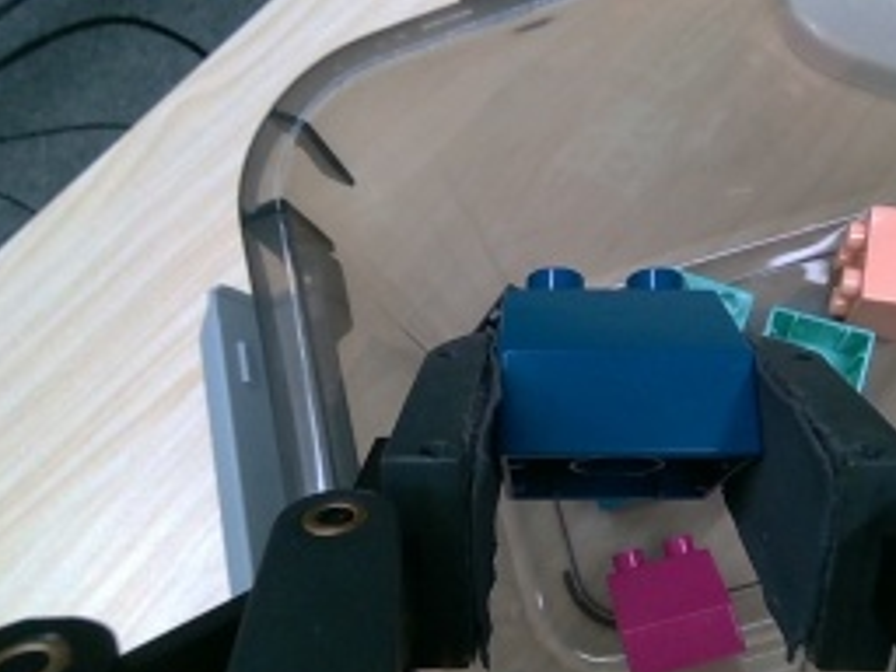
From which side should air be blown at the magenta brick @ (x=670, y=607) to move it toward the photo's middle, left or right?
=> Right.
Suppose scene points in front of the lens get negative z values. Which object's z is the minimum of the two, the dark blue brick @ (x=617, y=390) or the magenta brick @ (x=670, y=607)?
=> The magenta brick.
